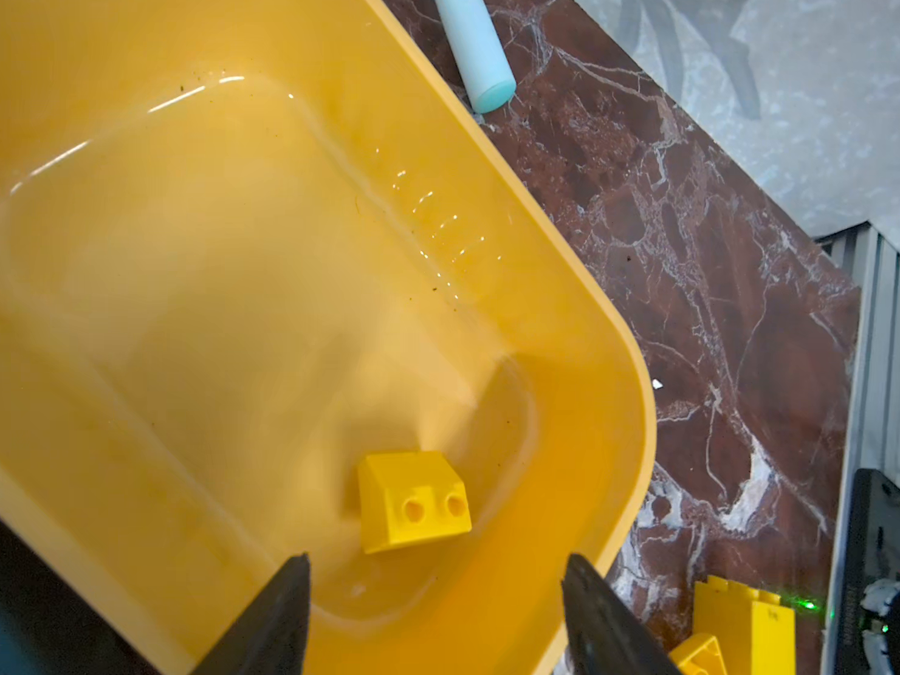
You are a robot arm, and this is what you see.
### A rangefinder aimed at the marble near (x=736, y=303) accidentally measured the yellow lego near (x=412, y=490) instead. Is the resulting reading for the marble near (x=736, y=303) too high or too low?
too low

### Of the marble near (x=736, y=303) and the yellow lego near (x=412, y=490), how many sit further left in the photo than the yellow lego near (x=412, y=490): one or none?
none

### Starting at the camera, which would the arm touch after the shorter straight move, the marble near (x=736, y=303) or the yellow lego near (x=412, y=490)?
the yellow lego

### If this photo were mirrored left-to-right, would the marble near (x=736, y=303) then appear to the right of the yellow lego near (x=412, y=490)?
no

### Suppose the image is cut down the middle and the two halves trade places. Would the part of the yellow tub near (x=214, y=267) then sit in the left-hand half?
no

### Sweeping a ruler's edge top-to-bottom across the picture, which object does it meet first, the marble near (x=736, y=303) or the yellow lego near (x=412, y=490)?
the marble

